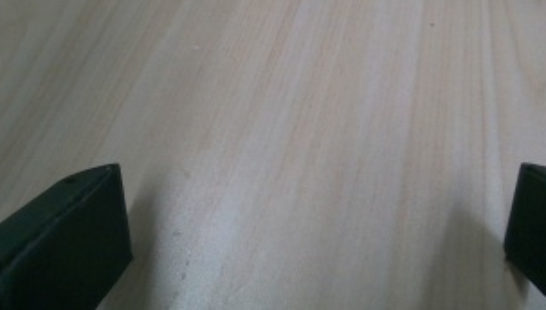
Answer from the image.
Operator: From the camera's point of view, is the surface at 296,2 more than 5.7 cm away?
Robot: Yes
Operator: Guess how far the surface at 116,229 is from the lens. Round it.
Robot: Estimated at 8 cm.
Operator: How far away does the surface at 119,255 sit from the point where this was shot? Round it.
Robot: 8 cm.
Operator: Can you see whether the surface at 100,294 or the surface at 190,78 is farther from the camera?
Robot: The surface at 190,78 is the farther one.
Operator: Which of the surface at 505,262 or the surface at 273,92 is the shorter distance from the camera?
Robot: The nearer one is the surface at 505,262.
